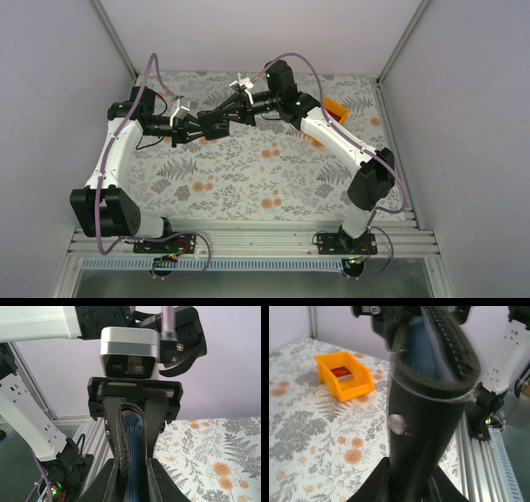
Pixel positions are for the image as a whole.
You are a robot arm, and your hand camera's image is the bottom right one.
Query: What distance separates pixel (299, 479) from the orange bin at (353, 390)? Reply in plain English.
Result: That's roughly 271 millimeters.
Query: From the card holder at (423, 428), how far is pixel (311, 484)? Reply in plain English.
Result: Looks like 388 millimeters.
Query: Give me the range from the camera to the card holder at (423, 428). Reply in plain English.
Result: I'd estimate 49 millimeters.
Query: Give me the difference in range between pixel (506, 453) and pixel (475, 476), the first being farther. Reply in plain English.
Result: About 78 millimeters.
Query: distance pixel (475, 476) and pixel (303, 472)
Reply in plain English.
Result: It comes to 407 millimeters.
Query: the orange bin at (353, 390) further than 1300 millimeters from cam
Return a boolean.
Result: False
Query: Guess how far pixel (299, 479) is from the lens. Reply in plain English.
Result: Estimated at 357 millimeters.
